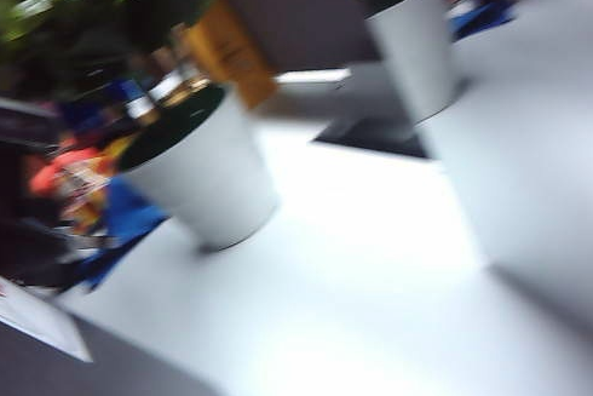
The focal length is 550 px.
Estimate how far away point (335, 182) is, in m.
0.614
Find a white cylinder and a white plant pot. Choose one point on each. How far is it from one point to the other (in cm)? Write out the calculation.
White cylinder: pixel (412, 34), depth: about 57.0 cm
White plant pot: pixel (207, 177), depth: about 53.5 cm
Offset across the image: about 25.4 cm
Depth offset = 57.0 - 53.5 = 3.5 cm
Straight-line distance = sqrt(offset across the image^2 + depth offset^2) = sqrt(25.4^2 + 3.5^2) = 25.6 cm
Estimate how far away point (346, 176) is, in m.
0.613
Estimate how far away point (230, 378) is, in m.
0.443
